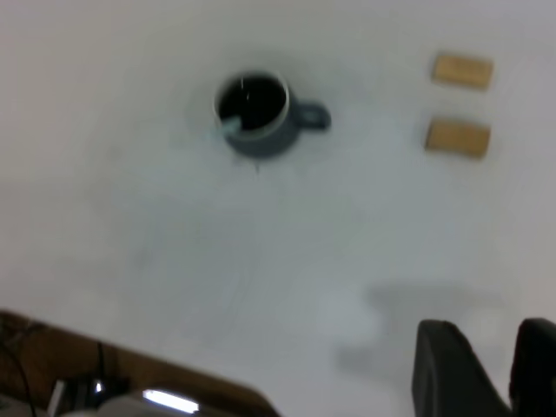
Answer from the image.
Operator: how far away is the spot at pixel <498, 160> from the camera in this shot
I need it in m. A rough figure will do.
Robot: 0.60
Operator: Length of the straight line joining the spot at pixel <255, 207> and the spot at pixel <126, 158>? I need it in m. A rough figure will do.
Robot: 0.17
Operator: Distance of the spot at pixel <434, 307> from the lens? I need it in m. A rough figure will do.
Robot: 0.59
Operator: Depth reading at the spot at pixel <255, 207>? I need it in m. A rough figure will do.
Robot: 0.63
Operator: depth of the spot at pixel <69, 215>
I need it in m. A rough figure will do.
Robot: 0.65
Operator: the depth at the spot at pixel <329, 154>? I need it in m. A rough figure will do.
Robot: 0.63
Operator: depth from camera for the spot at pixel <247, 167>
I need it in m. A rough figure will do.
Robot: 0.64
